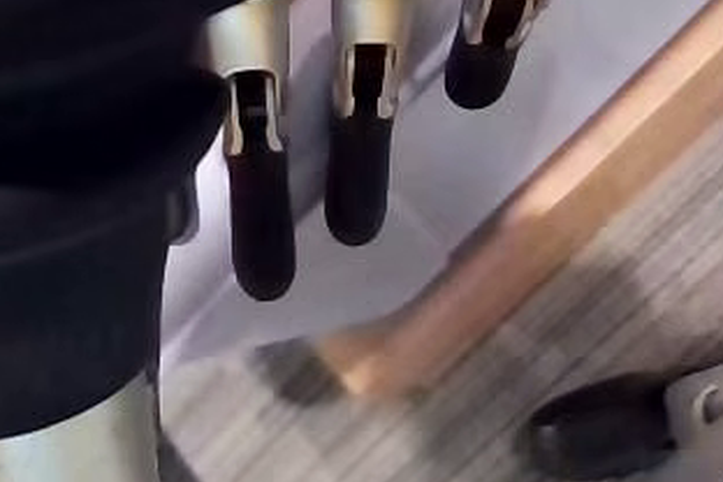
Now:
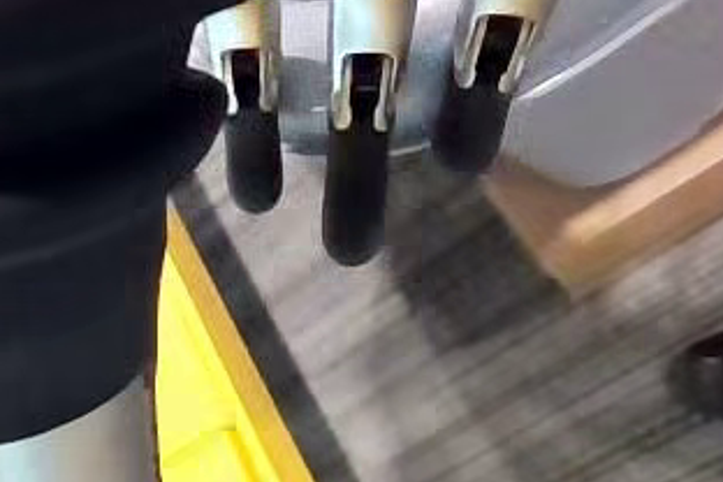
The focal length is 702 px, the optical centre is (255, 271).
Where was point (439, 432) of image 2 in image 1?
out of view
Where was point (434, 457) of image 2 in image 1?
out of view
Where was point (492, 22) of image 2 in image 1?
on the gripper
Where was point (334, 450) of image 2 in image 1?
out of view
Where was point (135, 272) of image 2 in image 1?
on the gripper
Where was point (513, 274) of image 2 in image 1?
hidden
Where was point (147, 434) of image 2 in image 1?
on the gripper
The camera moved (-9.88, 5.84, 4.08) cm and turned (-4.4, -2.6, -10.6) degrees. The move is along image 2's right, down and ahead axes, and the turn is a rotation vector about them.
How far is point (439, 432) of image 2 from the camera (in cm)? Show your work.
Match in image 1: out of view, so can't triangulate
Depth by eye: about 62.1 cm
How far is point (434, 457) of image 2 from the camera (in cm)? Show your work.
Match in image 1: out of view, so can't triangulate
Depth by eye: about 62.2 cm
